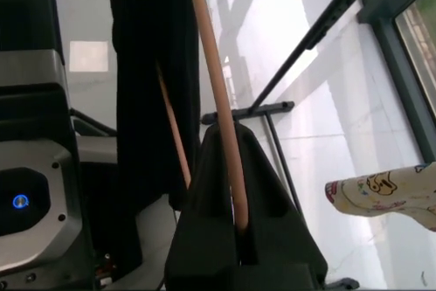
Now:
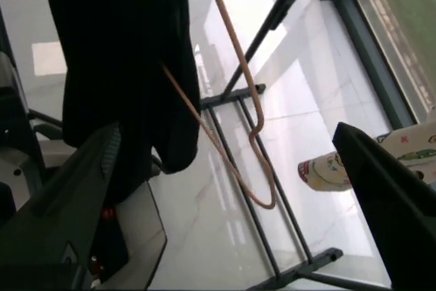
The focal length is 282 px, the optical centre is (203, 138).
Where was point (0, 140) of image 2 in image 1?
[43, 132]
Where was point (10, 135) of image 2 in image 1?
[51, 128]
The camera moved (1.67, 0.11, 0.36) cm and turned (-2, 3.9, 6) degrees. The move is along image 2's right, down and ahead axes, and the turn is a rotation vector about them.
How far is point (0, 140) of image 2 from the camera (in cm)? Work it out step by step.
In image 1: (43, 132)
Lens distortion: small
Without the rotation = (43, 132) rotated by (2, -3.9, -6) degrees = (16, 140)
Parallax in x = 16 - 0 = 16 px
Pixels from centre = 16 - 203 = -187 px
Depth = (focal length × move right - pixels from centre × move ahead) / parallax = (282 × 1.67 - (-187) × 0.36) / 16 = (470.94 - (-67.32)) / 16 = 538.26 / 16 = 33.6 cm
